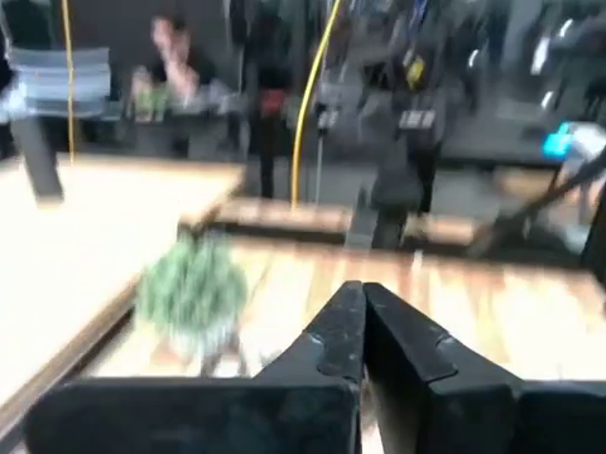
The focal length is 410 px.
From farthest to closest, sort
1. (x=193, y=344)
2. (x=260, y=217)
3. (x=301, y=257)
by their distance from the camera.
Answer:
1. (x=260, y=217)
2. (x=301, y=257)
3. (x=193, y=344)

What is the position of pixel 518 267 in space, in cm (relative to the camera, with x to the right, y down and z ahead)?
(41.4, 7.9, 76.0)

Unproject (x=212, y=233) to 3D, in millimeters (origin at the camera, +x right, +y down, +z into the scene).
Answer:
(-209, 17, 970)

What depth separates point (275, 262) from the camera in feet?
2.707

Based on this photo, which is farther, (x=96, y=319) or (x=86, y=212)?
(x=86, y=212)

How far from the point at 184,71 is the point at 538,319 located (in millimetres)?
2531

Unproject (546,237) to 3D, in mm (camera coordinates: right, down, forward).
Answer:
(414, 18, 670)

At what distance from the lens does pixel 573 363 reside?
532 millimetres

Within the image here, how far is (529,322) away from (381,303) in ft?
2.097

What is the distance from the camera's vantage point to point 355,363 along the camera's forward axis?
6.3 cm

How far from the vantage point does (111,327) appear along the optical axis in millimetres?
665

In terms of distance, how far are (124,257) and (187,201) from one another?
333mm

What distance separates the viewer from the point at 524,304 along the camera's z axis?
658mm

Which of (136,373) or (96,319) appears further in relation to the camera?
(96,319)

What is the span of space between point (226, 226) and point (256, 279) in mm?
267

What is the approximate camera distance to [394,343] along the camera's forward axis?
7.7 cm

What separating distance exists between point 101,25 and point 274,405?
3.139 metres

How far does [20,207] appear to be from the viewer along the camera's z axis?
1190 mm

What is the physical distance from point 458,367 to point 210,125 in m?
2.339

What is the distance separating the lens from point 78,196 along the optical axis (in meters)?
1.265

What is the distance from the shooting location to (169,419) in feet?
0.117

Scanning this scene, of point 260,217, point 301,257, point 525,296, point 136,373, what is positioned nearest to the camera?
point 136,373

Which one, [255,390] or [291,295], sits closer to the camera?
[255,390]
